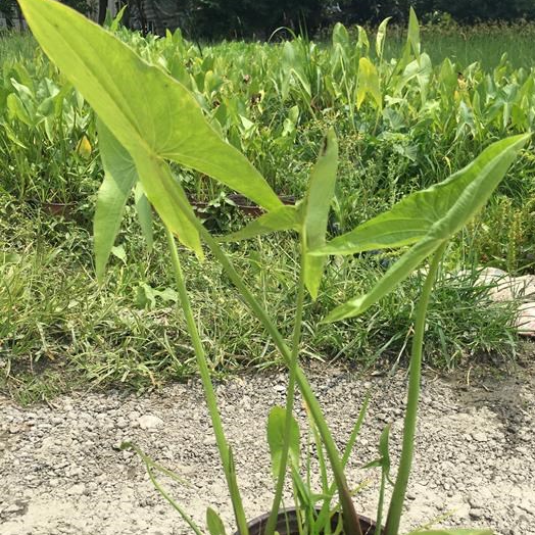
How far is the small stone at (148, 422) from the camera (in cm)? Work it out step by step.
Edges: (137, 423), (163, 423)
Real size ≈ 7.5 cm
Apparent size = 163 - 137 = 26 px
Focal length ≈ 730 px
Depth = focal length · real size / apparent size = 730 · 7.5 / 26 = 210.6 cm
